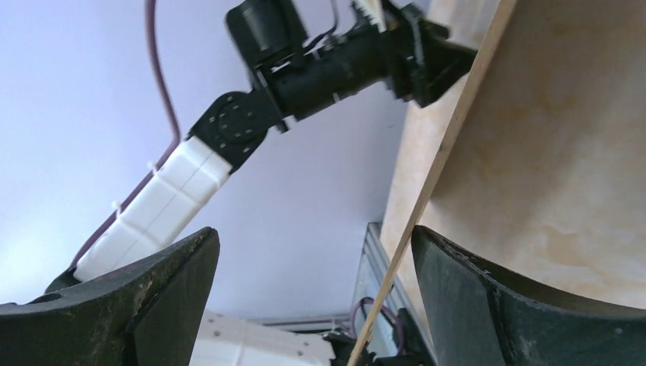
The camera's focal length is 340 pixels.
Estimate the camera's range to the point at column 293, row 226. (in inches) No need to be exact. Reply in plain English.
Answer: The estimated depth of the point at column 293, row 226 from the camera is 27 in.
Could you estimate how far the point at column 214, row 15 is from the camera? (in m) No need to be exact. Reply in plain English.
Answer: Seen from the camera, the point at column 214, row 15 lies at a depth of 0.48 m.
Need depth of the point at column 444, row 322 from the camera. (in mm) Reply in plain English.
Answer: The camera sees the point at column 444, row 322 at a depth of 109 mm.
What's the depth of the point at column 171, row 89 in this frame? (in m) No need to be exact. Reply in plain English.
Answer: The depth of the point at column 171, row 89 is 0.51 m.
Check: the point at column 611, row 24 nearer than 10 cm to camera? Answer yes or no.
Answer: no
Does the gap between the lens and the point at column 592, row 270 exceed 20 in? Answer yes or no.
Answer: no
